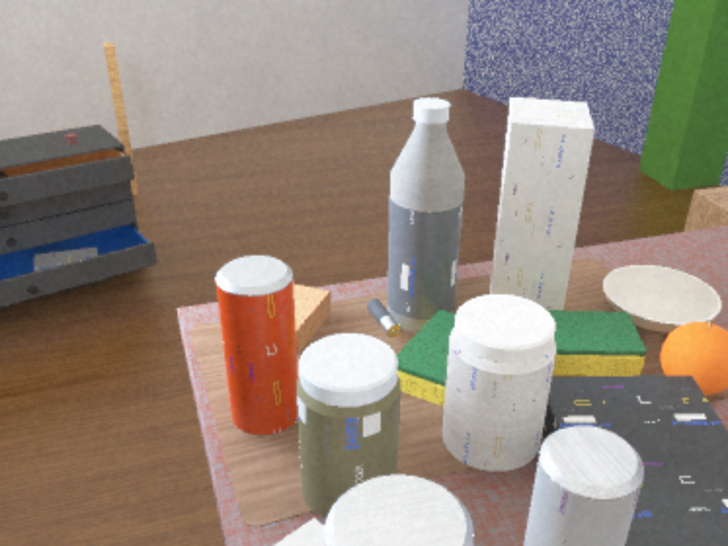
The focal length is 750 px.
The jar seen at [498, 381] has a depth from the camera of 49.7 centimetres.
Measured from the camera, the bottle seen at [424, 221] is 64.8 centimetres away.
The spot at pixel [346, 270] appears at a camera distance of 266.6 centimetres.
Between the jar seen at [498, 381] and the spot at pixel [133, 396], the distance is 172.5 centimetres.
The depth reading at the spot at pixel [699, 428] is 53.3 centimetres.
